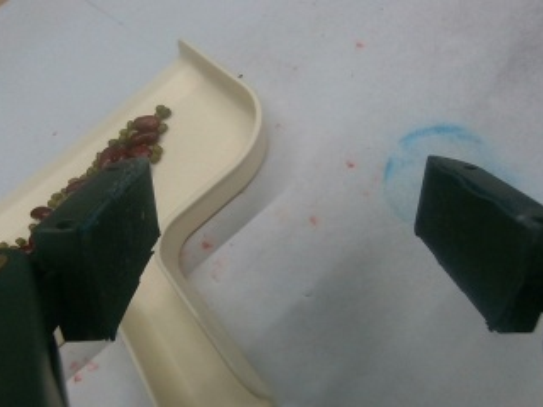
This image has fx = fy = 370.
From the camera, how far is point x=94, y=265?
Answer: Estimated at 0.072 m.
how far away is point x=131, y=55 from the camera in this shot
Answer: 0.233 m or so.
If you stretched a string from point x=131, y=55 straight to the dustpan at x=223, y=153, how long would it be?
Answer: Approximately 0.114 m.
